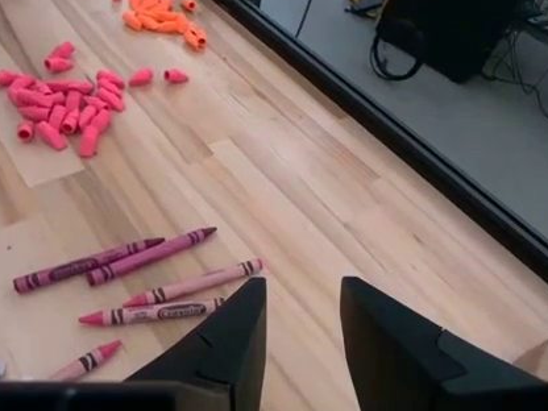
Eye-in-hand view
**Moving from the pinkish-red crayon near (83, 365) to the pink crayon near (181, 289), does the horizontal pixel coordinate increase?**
yes

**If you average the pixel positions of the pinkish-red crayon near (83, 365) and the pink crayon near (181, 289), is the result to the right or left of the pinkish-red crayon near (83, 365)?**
right

